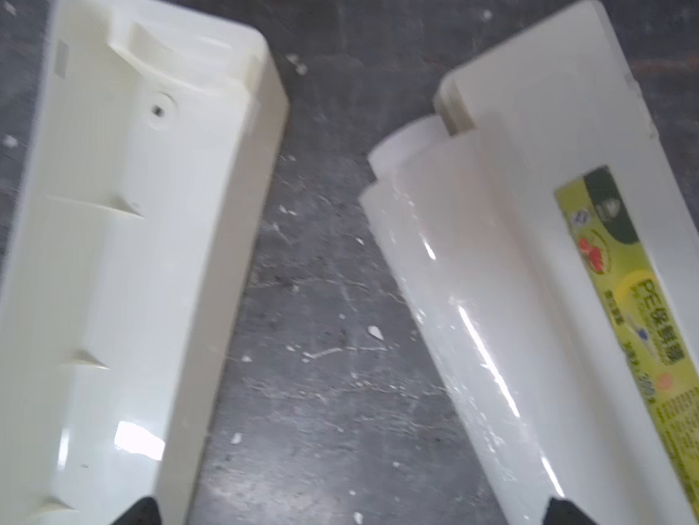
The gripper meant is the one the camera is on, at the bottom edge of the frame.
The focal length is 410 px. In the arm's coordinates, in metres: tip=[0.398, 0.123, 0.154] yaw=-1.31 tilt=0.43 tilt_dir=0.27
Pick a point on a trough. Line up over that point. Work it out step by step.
Trough: pixel (114, 295)
Going straight down, the gripper lands at: (370, 367)
Offset right in the picture ≈ -0.151 m
Offset up in the picture ≈ 0.037 m
Picture right, in the arm's axes = (cos(yaw), sin(yaw)) = (cos(-1.31), sin(-1.31)) = (0.258, -0.966)
Picture up, in the arm's axes = (-sin(yaw), cos(yaw)) = (0.966, 0.258)
Move = offset right × picture right + offset up × picture up = -0.151 × (0.258, -0.966) + 0.037 × (0.966, 0.258) = (-0.003, 0.155) m
Target = tip + move = (0.398, 0.123) + (-0.003, 0.155) = (0.395, 0.278) m
Length of the move = √((-0.003)² + 0.155²) = 0.155 m
Lined up before moving (within 0.02 m)? 0.155 ≥ 0.02, so no
